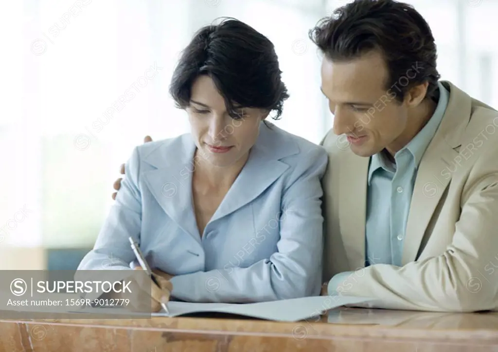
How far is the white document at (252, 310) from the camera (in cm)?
209.4
